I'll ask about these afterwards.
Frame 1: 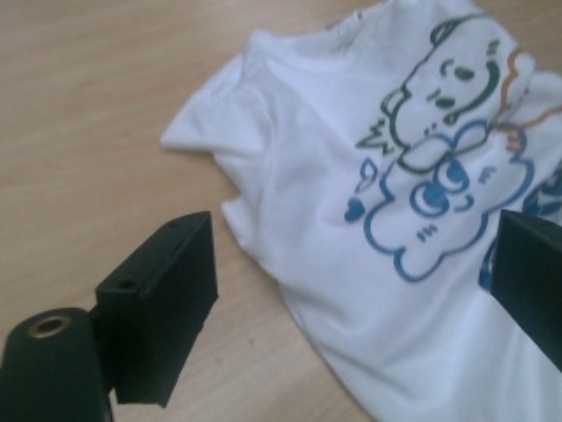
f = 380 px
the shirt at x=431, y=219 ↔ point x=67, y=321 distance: 19.3 cm
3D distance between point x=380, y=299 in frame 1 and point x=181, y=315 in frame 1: 14.3 cm
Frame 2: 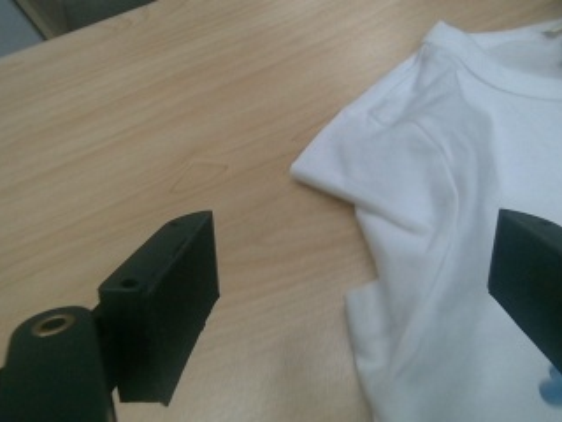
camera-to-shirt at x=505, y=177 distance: 17.3 cm
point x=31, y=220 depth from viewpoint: 20.9 cm
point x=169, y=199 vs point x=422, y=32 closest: point x=169, y=199
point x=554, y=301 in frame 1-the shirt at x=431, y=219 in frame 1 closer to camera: point x=554, y=301 in frame 1
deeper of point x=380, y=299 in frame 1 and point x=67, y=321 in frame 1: point x=380, y=299 in frame 1
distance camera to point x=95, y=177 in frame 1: 25.6 cm
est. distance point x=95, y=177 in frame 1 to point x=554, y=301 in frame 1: 25.6 cm
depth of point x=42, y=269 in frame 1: 22.0 cm
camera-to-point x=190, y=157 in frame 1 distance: 26.2 cm
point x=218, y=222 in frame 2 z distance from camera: 18.8 cm
